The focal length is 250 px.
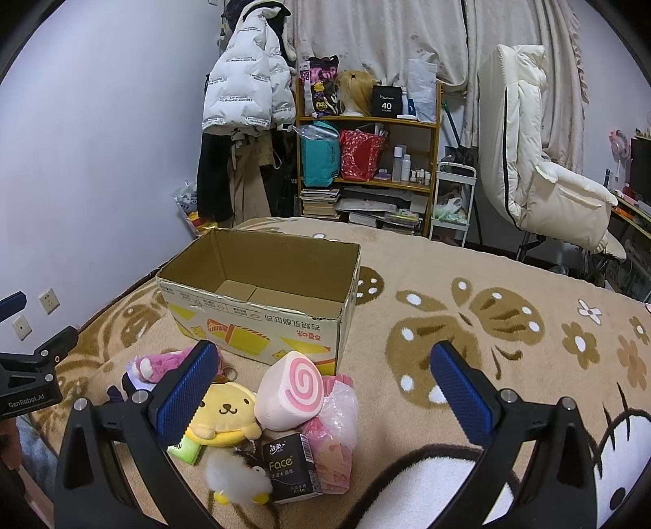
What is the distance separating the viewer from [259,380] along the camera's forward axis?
28.2 centimetres

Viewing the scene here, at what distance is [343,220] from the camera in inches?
52.63

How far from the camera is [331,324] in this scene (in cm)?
22.5

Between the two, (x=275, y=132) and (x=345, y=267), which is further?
(x=275, y=132)

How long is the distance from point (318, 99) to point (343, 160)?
34.0cm

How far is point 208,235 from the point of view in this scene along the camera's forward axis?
1.214ft

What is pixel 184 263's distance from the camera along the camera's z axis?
1.063 ft

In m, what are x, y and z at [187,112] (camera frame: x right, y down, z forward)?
(-0.738, -0.850, 1.005)

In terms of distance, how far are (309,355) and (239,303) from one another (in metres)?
0.095

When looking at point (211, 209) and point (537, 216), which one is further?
point (211, 209)

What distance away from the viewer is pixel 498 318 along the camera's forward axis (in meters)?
0.352

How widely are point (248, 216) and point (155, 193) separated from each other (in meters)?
0.532

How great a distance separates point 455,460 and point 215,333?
0.321 meters

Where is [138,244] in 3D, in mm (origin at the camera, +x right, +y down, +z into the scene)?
(-938, -129, 1006)

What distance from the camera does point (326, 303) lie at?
0.393 meters

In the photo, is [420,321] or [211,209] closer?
[420,321]

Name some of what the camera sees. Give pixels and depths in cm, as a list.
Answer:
- yellow dog plush [226,414]: 18.9 cm
- pink plastic bag [337,431]: 20.8 cm
- white pompom [236,474]: 14.7 cm
- black tissue pack [291,467]: 16.5 cm
- pink swirl cushion [291,390]: 20.8 cm

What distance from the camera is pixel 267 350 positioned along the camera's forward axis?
279 mm
